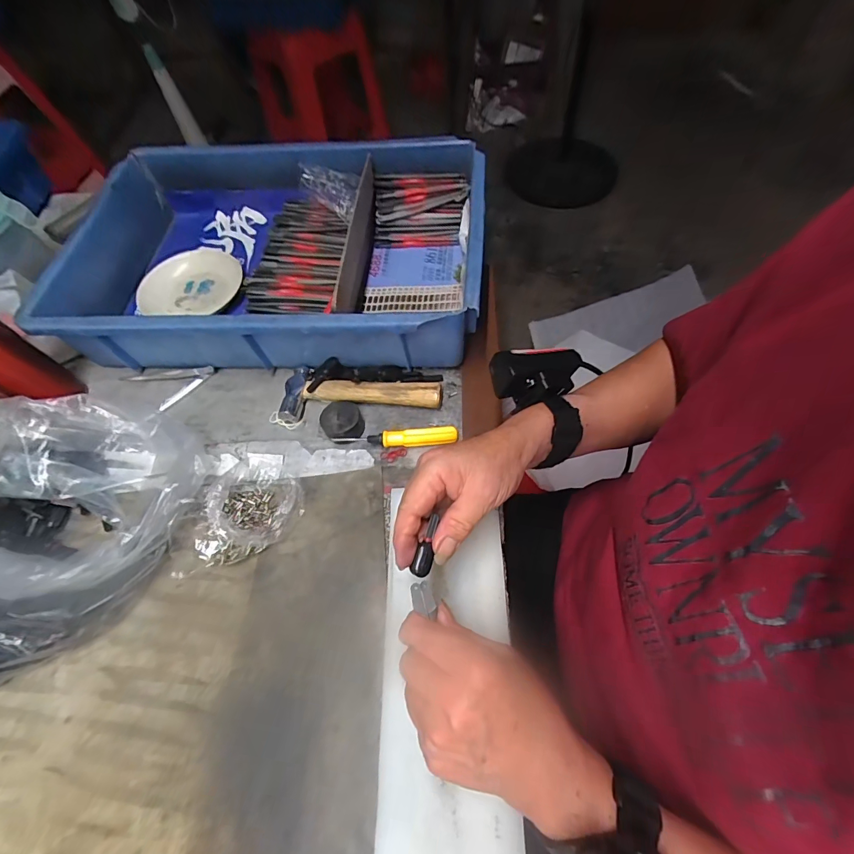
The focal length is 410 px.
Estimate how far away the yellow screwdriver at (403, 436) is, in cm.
39.0
